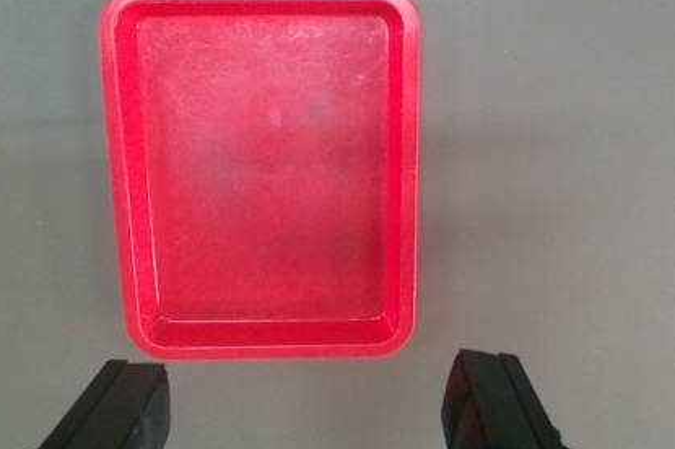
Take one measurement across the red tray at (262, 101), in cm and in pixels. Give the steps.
Real span ≈ 26.3 cm
Edge pixels: (113, 171), (417, 171)
Span in pixels = 417 − 113 = 304 px
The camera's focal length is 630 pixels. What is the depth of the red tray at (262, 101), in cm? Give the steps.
Depth = focal length × real span ÷ span in pixels = 630 × 26.3 ÷ 304 = 54.5 cm
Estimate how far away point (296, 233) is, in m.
0.583
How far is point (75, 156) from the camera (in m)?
0.568
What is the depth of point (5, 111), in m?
0.558
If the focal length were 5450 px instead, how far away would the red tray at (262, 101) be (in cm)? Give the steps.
Depth = focal length × real span ÷ span in pixels = 5450 × 26.3 ÷ 304 = 471.5 cm
